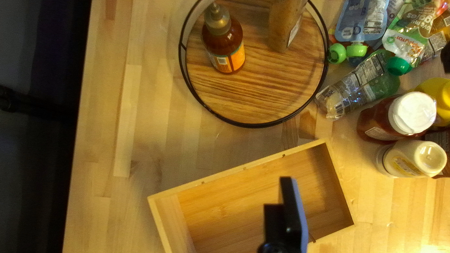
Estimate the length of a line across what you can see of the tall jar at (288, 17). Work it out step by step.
Actual size ≈ 4.4 cm
Edge pixels: (269, 12), (300, 21)
Size in the image = √((300 − 269)² + (21 − 12)²) = 32 px
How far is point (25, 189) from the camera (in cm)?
67.9
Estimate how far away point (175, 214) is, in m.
0.515
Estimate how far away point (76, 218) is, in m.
0.578
